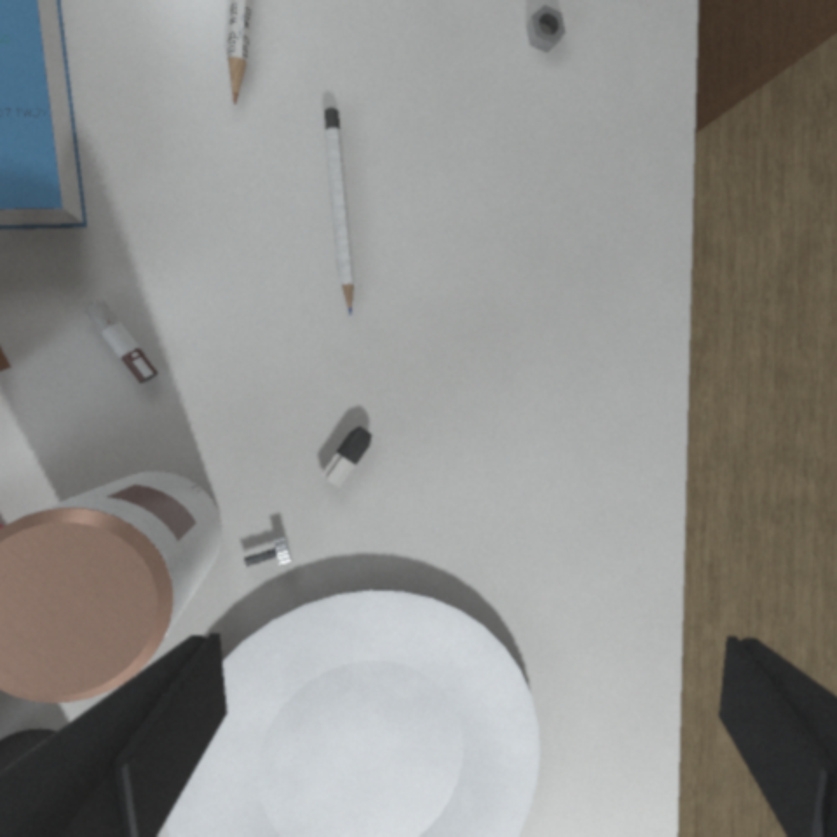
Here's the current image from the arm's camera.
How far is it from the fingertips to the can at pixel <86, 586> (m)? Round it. about 0.16 meters
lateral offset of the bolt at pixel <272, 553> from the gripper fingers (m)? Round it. left 0.11 meters
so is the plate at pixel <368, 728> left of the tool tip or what yes
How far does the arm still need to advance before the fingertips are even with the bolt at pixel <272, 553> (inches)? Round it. about 8 inches
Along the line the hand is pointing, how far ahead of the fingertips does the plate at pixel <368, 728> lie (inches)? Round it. about 8 inches
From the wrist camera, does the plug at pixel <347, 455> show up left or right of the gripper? left
